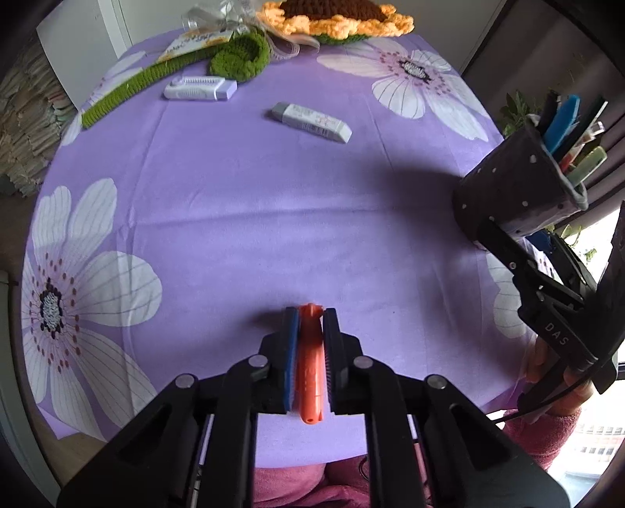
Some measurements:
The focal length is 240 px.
Question: Tell me how far into the scene the point near [199, 88] sits, measured from the camera.
Answer: Roughly 16 cm

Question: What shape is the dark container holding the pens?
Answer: It is roughly cylindrical, like a cup.

Question: Estimate the camera's range to pixel [179, 373].
Answer: Roughly 11 cm

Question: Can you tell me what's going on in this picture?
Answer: A black gripper holds an orange object over a table with a purple floral cloth, where small white items, a crocheted flower and a cup of pens can also be seen, while someone in pink sits nearby.

Question: I need to know: is the point near [242, 195] over 9 cm from the camera? Reply YES or NO.
Answer: YES

Question: Of the orange pen near [310, 367] and pixel [344, 224], which sits deeper in the scene?
Answer: Pixel [344, 224]

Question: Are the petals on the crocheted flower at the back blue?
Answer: No, they're yellow-orange.

